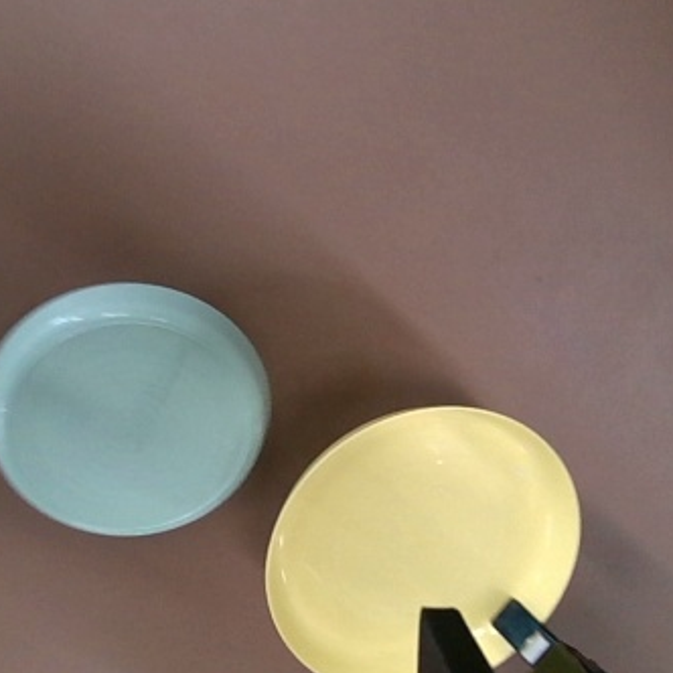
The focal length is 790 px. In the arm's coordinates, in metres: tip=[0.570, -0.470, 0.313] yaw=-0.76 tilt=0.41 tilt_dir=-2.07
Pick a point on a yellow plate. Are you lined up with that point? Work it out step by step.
Yellow plate: at (444, 505)
Spot straight below the gripper: (152, 180)
Offset right in the image ≈ 0.176 m
Offset up in the image ≈ -0.217 m
Image right, in the arm's axes = (cos(yaw), sin(yaw)) = (cos(-0.76), sin(-0.76)) = (0.725, -0.689)
Image up, in the arm's axes = (-sin(yaw), cos(yaw)) = (0.689, 0.725)
Move = offset right × image right + offset up × image up = 0.176 × (0.725, -0.689) + (-0.217) × (0.689, 0.725) = (-0.022, -0.279) m
Goal = tip + move = (0.570, -0.470) + (-0.022, -0.279) = (0.548, -0.749) m
Distance to move = √((-0.022)² + (-0.279)²) = 0.280 m
Lined up (within 0.02 m)? 0.280 ≥ 0.02, so no
